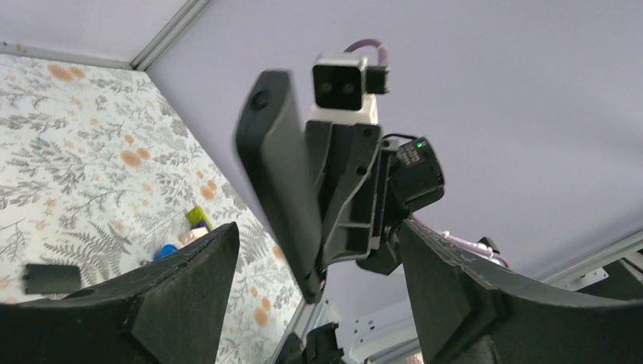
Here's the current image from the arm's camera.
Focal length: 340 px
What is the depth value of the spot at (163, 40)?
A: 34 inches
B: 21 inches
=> A
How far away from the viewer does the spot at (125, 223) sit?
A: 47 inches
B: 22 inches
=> B
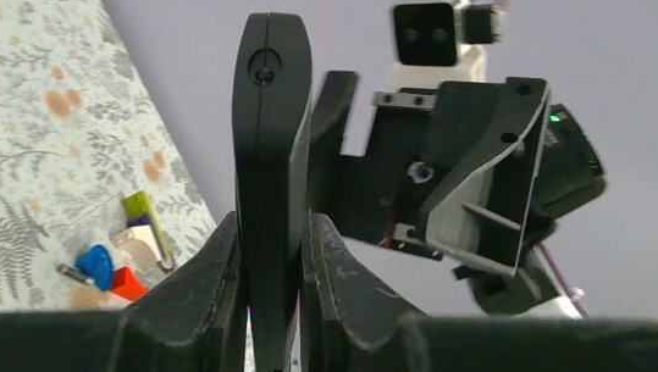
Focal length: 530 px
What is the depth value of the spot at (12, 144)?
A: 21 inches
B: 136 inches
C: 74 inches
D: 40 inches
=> A
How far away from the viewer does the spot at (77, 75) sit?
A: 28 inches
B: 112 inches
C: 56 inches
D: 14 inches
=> A
